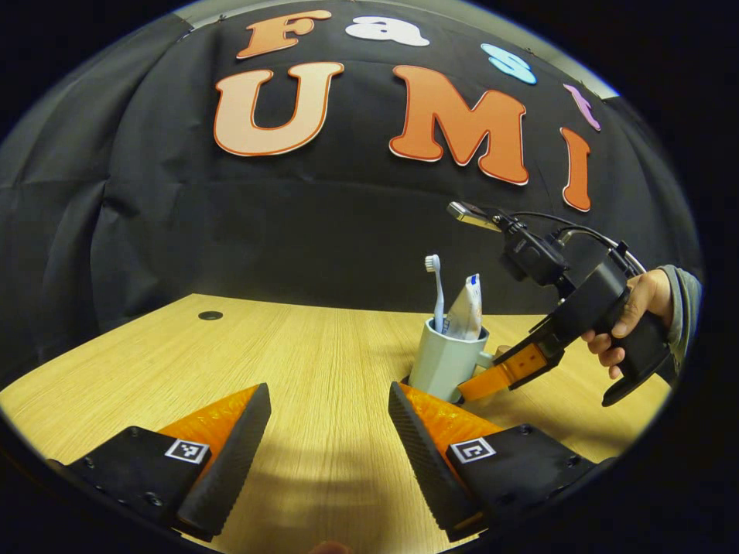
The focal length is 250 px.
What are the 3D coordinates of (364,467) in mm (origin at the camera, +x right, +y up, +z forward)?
(6, -204, 168)

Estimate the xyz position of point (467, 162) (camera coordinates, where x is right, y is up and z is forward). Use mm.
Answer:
(237, 297, 489)

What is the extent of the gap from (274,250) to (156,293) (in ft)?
1.222

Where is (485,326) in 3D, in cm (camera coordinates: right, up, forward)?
(30.5, -13.9, 58.1)

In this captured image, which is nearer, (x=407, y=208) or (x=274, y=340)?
(x=274, y=340)

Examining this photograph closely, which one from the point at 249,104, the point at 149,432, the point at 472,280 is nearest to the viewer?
the point at 149,432

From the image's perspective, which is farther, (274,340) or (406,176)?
(406,176)

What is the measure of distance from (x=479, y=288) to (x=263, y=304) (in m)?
0.493

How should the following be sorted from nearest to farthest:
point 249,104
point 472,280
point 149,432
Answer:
1. point 149,432
2. point 472,280
3. point 249,104

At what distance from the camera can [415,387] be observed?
29.4cm

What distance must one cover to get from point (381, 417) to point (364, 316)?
0.329 m

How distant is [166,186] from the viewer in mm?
406

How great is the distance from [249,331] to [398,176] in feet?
1.539

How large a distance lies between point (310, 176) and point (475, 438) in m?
0.534

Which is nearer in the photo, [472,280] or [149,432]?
[149,432]

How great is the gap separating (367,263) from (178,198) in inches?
19.80

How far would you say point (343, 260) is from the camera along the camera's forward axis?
0.555 metres

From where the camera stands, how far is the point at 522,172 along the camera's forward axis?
1.648 ft

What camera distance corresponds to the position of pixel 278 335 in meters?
0.421

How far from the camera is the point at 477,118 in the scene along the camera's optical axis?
0.442 metres

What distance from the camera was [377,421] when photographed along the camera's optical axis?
0.242 metres

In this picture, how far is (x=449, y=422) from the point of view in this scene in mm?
94

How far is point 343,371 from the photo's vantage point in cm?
34.3
